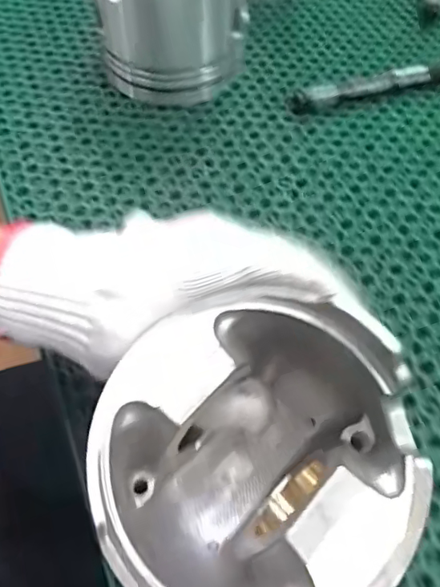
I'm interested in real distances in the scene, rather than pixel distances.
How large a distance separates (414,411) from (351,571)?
0.423ft

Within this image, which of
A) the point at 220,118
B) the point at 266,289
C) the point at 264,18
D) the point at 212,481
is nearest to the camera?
the point at 266,289

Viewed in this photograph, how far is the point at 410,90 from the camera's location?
384 millimetres

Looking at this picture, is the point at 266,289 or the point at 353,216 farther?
the point at 353,216

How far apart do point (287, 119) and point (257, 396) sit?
0.239 m

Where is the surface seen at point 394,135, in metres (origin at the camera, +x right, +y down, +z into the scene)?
(0.127, -0.117, 0.366)

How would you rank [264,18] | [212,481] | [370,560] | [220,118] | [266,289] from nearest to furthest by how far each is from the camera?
1. [370,560]
2. [266,289]
3. [212,481]
4. [220,118]
5. [264,18]

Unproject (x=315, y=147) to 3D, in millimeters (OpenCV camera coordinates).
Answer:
(68, -106, 355)

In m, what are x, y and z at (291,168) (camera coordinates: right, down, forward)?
(0.049, -0.088, 0.346)

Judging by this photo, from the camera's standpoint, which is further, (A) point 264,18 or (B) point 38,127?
(A) point 264,18

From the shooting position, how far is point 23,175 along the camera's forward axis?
0.333m

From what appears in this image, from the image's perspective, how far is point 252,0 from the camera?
421 millimetres

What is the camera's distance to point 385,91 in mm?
372

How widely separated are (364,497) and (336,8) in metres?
0.413

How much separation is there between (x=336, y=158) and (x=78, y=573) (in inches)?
15.22

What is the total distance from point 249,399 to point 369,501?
0.054 meters

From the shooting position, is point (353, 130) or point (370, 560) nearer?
point (370, 560)

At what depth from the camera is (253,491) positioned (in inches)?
8.69

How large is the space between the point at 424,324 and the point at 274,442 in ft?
0.409

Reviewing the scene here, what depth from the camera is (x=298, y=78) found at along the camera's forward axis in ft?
1.273

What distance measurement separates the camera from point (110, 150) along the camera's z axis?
0.346 meters

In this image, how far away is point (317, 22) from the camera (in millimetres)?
421

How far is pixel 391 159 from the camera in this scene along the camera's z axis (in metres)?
0.354
